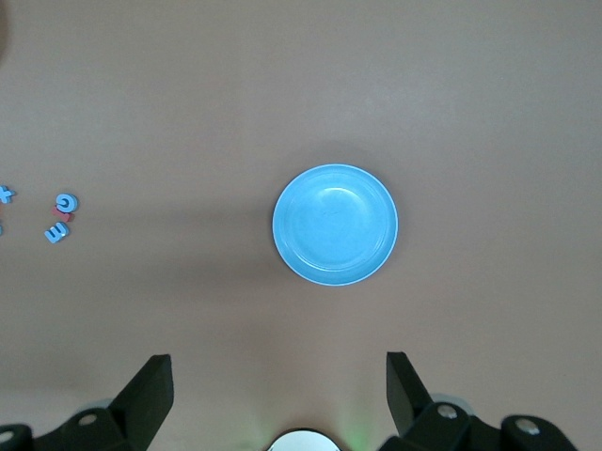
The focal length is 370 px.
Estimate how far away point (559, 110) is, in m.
0.540
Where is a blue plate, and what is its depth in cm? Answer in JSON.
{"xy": [335, 213], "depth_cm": 59.0}
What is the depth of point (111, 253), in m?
0.629
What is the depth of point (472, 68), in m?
0.535
